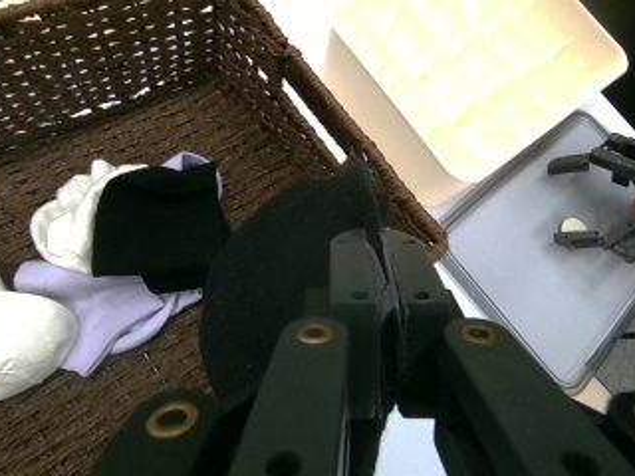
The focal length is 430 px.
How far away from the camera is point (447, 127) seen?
444mm

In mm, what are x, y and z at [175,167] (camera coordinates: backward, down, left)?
(-321, -52, 104)

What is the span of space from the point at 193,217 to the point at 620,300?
17.04 inches

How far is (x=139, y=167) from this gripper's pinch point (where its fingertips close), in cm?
23.1

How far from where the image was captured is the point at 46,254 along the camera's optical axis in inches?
11.57

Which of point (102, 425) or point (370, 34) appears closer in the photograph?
point (102, 425)

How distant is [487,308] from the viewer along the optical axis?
1.305ft

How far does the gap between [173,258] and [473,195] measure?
29.7cm

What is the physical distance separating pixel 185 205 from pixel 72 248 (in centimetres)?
7.5

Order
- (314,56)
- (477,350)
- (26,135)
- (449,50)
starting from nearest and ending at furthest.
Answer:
(477,350) → (26,135) → (314,56) → (449,50)

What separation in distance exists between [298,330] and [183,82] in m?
0.374

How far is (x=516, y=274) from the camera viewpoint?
0.417 m

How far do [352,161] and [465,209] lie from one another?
7.11 inches

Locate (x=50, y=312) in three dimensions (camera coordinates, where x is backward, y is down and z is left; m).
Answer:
(-0.279, 0.048, 0.170)

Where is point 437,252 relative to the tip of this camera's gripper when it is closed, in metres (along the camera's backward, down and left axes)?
(-0.153, 0.002, -0.061)

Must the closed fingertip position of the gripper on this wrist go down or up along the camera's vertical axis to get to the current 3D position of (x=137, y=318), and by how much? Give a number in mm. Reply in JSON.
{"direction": "down", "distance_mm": 49}

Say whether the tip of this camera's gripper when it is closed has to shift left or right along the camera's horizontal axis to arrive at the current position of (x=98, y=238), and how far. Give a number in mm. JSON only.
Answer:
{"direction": "left", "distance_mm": 153}

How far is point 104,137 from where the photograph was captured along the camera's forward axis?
0.360m

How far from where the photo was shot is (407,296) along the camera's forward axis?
0.262ft

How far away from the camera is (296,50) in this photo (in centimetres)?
29.2

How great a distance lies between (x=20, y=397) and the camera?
292mm

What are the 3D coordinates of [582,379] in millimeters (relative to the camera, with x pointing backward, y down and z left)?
(-390, 132, -247)

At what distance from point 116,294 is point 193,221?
0.076 metres

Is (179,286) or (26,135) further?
(26,135)

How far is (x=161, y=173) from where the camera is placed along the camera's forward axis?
0.294m

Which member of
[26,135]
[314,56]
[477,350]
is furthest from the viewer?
[314,56]
